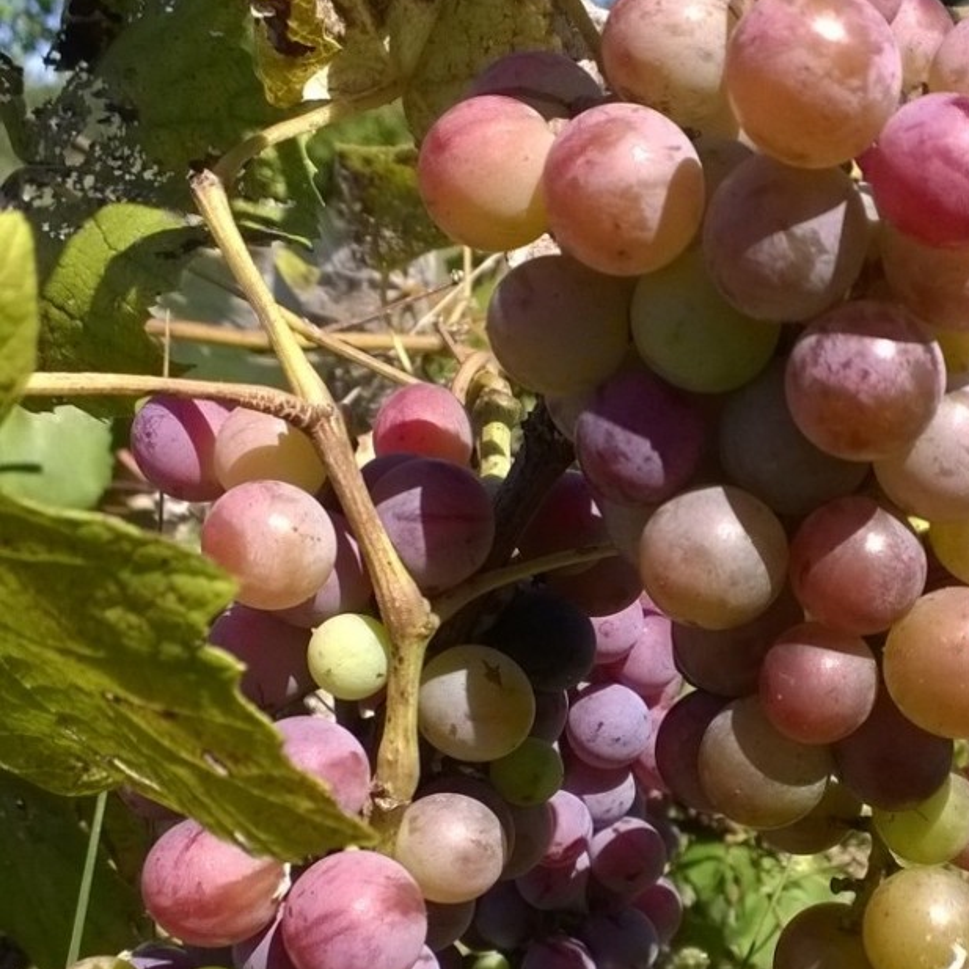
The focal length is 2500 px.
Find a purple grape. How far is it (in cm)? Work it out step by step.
Pixel: (435, 520)
Edges: (409, 460), (464, 578)
Apparent size = √((464 − 409)² + (578 − 460)²) = 130 px
Real size ≈ 1.7 cm
Distance = focal length × real size ÷ apparent size = 2500 × 1.7 ÷ 130 = 32.7 cm
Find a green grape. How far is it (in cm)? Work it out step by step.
Pixel: (698, 329)
Edges: (641, 280), (749, 379)
Apparent size = √((749 − 641)² + (379 − 280)²) = 147 px
Real size ≈ 1.8 cm
Distance = focal length × real size ÷ apparent size = 2500 × 1.8 ÷ 147 = 30.6 cm
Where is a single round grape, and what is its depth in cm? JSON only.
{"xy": [812, 74], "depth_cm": 27.8}
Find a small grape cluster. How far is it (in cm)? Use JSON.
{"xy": [804, 396], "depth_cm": 29.0}
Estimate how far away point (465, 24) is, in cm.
36.2
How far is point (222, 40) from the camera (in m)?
0.388
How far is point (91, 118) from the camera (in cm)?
40.1
